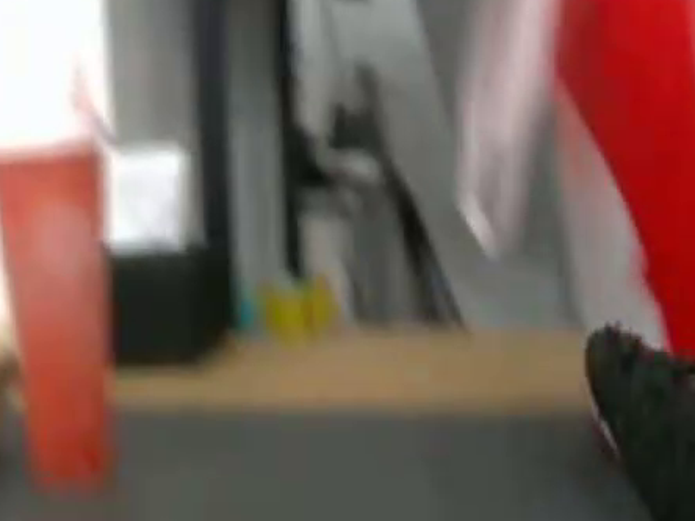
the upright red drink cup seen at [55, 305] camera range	46 centimeters.
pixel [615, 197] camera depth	36 centimeters.
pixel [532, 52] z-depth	33 centimeters.
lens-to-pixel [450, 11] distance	201 centimeters.
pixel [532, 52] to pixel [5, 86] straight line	80 centimeters.
